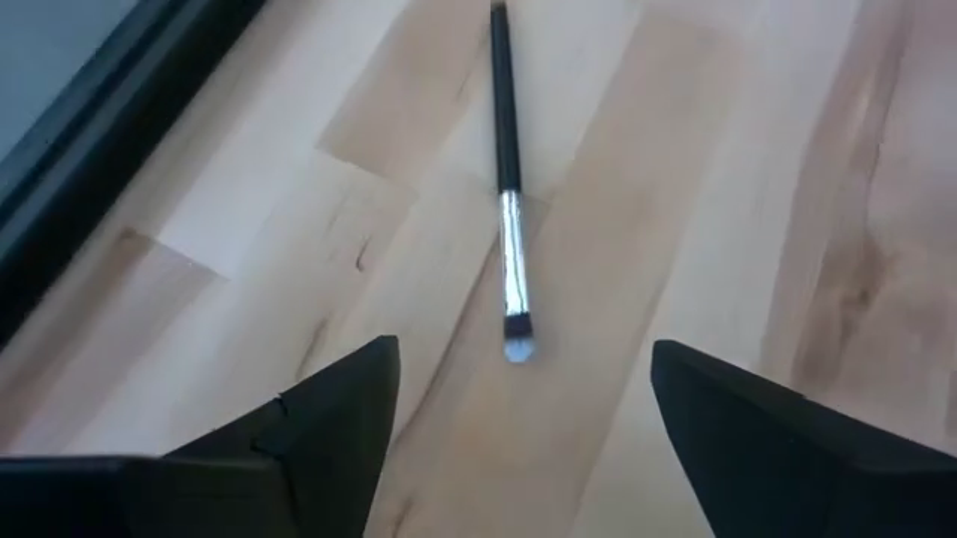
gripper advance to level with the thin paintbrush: 1.4 inches
